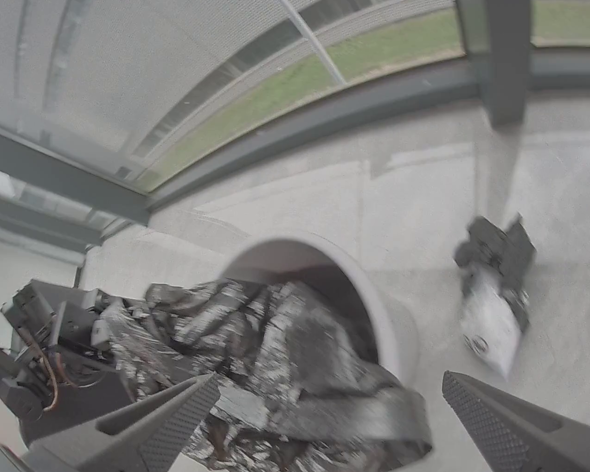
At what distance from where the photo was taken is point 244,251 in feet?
0.802

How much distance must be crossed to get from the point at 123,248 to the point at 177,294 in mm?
1525

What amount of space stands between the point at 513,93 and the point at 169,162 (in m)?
0.971

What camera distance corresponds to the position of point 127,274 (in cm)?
117.8

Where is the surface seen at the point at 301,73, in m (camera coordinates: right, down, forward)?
(0.005, -0.339, 0.451)

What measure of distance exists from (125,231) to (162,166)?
34.96 inches

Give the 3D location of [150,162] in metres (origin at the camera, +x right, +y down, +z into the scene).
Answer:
(-0.545, -0.280, 0.830)

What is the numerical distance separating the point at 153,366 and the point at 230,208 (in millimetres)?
542

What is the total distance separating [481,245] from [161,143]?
0.872 m

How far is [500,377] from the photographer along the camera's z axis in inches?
8.67

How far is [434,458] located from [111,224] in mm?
2179

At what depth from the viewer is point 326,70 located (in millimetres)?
437

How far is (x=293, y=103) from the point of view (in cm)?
53.9

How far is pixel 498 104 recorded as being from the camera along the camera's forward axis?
261 millimetres

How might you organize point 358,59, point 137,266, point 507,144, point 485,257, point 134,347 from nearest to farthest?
point 134,347 < point 485,257 < point 507,144 < point 358,59 < point 137,266

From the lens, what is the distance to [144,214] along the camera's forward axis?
1.113 m

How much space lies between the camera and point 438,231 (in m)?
0.331

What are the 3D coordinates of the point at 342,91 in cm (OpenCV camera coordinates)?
(9.7, -32.1, 48.4)

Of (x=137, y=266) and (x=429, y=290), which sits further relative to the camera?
(x=137, y=266)

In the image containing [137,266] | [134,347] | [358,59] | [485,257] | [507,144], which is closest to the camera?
[134,347]

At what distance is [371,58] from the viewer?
1.279 feet

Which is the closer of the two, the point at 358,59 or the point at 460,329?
the point at 460,329

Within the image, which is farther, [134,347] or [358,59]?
[358,59]
